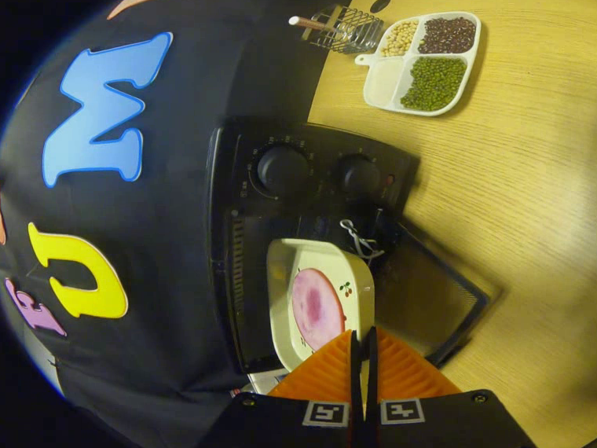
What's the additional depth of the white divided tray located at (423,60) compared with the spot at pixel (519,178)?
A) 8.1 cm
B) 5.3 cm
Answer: B)
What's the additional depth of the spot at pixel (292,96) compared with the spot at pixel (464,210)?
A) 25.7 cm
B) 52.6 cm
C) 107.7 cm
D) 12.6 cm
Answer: A)
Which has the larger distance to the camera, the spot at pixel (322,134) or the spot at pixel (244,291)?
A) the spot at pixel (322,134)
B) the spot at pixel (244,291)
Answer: B)
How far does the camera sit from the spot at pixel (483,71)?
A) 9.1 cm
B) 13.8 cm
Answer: B)
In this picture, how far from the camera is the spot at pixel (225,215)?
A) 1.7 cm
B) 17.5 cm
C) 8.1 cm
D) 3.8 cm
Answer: B)
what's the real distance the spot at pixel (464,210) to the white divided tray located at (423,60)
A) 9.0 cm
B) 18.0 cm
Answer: B)
